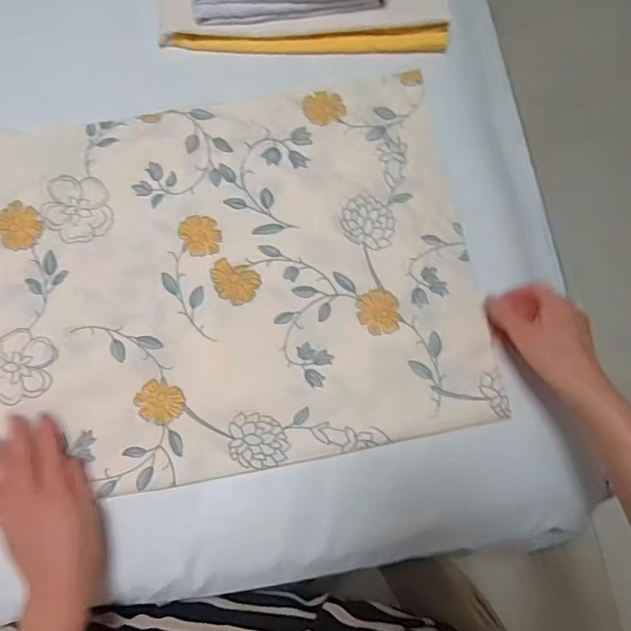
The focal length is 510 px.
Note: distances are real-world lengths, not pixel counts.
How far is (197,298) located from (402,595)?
505 millimetres

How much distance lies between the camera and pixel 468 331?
0.584 m

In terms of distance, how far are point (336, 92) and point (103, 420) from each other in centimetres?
46.0

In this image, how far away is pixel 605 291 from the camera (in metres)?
1.440

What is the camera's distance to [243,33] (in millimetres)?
591

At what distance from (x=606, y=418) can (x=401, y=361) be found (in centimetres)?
18.4

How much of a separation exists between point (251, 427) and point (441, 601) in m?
0.394

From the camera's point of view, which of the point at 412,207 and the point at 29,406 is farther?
the point at 412,207

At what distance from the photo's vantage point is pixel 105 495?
1.639ft

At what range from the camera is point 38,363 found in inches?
20.11

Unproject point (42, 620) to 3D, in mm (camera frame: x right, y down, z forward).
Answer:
(-221, 245, 399)

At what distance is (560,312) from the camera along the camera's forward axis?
1.697 feet

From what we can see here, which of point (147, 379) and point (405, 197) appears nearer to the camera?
point (147, 379)

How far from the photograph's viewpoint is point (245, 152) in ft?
1.917

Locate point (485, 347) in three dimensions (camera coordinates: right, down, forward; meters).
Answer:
(0.180, 0.033, 0.578)

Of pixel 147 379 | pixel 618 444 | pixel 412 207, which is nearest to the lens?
pixel 618 444

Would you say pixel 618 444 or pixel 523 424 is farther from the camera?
pixel 523 424

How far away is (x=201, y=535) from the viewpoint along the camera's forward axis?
50.6cm

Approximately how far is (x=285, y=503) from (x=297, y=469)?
1.35 inches

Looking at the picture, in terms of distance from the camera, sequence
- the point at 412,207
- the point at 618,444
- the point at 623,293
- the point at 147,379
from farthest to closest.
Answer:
1. the point at 623,293
2. the point at 412,207
3. the point at 147,379
4. the point at 618,444

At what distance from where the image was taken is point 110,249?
0.544 metres

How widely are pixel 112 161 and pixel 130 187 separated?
0.120 feet

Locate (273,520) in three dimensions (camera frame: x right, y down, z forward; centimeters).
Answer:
(-4.4, 20.3, 51.4)
